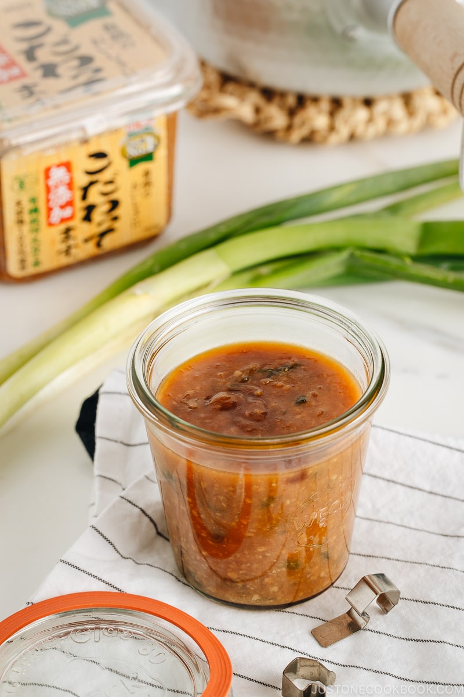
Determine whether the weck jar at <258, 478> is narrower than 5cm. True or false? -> False.
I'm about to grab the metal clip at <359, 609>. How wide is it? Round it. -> Around 1cm, I'd say.
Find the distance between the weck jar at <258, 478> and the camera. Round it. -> Close to 42cm.
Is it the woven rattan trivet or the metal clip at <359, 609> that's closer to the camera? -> The metal clip, it seems.
